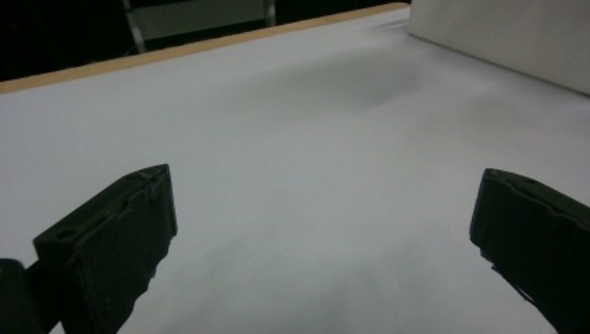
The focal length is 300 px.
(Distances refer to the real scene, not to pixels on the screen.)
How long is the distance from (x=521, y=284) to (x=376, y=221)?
0.378 ft

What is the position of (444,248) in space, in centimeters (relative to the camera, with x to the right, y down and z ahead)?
(8.9, 4.8, 17.6)

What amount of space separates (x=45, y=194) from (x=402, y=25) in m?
0.512

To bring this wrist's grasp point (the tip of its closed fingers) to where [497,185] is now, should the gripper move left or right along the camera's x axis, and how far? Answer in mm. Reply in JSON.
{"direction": "right", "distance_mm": 44}

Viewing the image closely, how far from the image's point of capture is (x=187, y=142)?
25.1cm

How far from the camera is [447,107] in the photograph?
11.60 inches

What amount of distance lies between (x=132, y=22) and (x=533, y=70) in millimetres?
1621

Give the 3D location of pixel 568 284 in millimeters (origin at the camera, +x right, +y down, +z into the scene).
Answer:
(59, 25, 64)

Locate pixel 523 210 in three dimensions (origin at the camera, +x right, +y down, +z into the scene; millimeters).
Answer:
(56, 11, 73)

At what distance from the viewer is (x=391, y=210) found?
0.647 feet

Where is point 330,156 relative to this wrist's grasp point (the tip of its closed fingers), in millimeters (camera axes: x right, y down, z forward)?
(18, -15, 126)

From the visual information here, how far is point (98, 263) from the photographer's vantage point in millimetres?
60

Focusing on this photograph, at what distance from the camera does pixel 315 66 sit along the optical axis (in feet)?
1.201

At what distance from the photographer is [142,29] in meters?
1.494

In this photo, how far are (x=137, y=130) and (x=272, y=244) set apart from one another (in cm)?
17.1

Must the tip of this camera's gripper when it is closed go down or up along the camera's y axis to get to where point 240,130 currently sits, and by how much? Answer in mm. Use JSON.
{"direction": "up", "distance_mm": 39}

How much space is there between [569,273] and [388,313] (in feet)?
0.321

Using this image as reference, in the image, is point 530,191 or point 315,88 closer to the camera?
point 530,191

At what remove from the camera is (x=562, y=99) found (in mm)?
307

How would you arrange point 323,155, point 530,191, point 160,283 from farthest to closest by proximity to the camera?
point 323,155 → point 160,283 → point 530,191

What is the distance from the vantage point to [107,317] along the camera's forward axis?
0.063m

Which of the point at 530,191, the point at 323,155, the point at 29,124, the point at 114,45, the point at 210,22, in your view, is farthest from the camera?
the point at 210,22

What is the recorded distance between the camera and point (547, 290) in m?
0.069

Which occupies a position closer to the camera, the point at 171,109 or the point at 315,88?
the point at 171,109

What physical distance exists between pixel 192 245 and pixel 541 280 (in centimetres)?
16.0

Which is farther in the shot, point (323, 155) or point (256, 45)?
point (256, 45)

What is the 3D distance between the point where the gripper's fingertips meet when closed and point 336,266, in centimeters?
7.4
